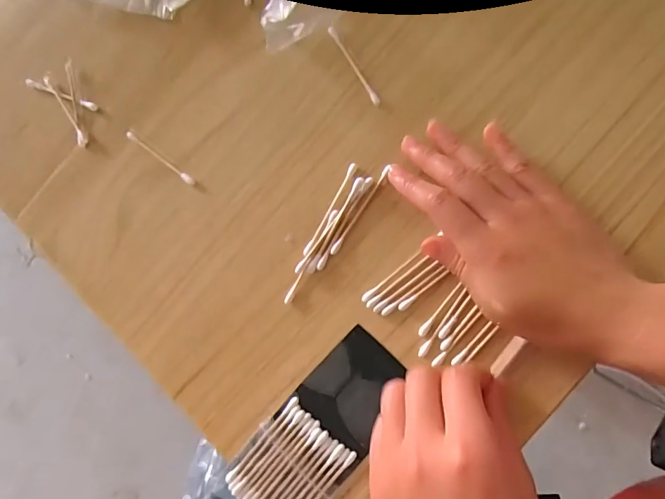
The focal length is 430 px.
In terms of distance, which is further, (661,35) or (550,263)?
(661,35)

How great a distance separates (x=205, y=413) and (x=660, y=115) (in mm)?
354

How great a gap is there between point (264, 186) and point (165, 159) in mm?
82

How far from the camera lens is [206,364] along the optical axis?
0.31 m

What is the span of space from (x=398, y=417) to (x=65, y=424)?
944 millimetres

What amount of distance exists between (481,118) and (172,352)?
0.27 meters

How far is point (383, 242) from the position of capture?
0.941 ft

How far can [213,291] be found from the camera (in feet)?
1.03

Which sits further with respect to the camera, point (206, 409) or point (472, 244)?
point (206, 409)

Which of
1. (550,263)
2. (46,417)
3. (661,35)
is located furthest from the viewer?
(46,417)

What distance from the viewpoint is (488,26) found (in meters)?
0.28

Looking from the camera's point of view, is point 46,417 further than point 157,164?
Yes

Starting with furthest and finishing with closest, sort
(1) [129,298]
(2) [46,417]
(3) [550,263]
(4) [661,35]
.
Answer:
1. (2) [46,417]
2. (1) [129,298]
3. (4) [661,35]
4. (3) [550,263]

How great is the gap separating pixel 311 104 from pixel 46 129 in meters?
0.21

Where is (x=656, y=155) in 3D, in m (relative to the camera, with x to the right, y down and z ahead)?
(0.201, -0.058, 0.249)

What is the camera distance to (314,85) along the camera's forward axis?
31.1 centimetres

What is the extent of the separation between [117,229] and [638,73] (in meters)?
0.37

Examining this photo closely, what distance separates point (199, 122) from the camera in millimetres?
330

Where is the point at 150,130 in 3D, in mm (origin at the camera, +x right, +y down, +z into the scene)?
(-135, -89, 337)

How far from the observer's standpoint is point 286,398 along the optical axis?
0.29 meters

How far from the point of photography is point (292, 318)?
29.7 centimetres

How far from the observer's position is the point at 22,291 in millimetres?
987

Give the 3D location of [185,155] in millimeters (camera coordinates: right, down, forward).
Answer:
(-107, -69, 329)
